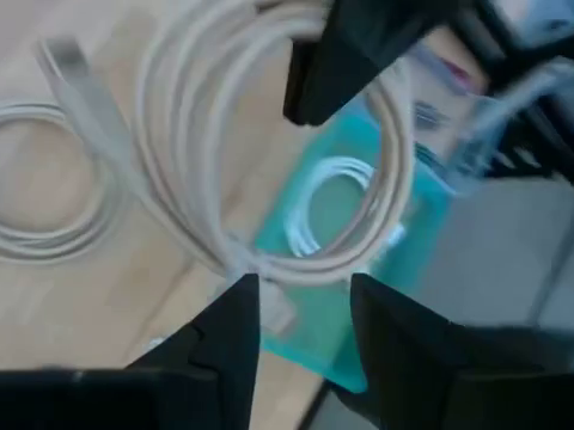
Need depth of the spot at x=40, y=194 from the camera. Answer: Around 33.7 cm.
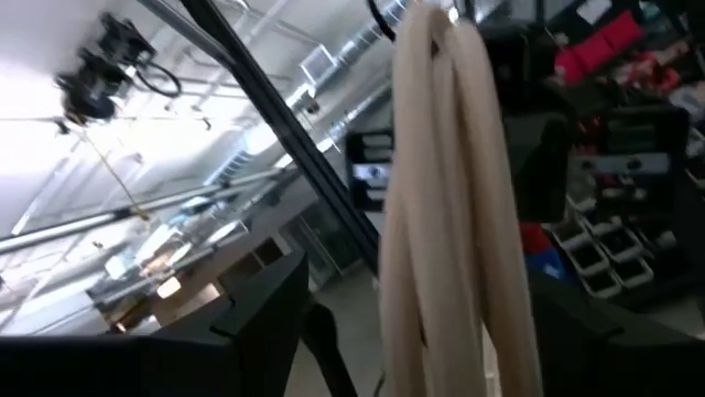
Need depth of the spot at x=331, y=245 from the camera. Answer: Around 473.0 cm.
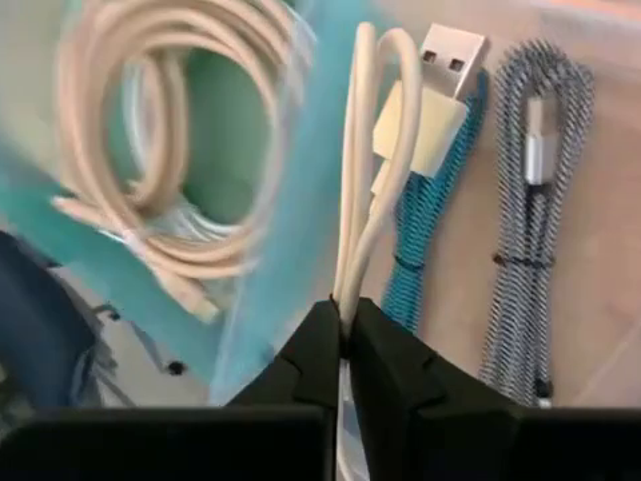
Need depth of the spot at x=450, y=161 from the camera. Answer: Around 18.1 cm.
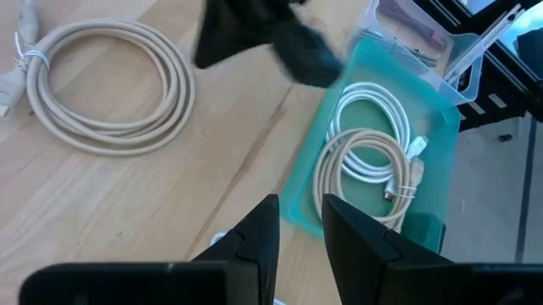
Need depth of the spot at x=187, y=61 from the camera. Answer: Around 31.7 cm.
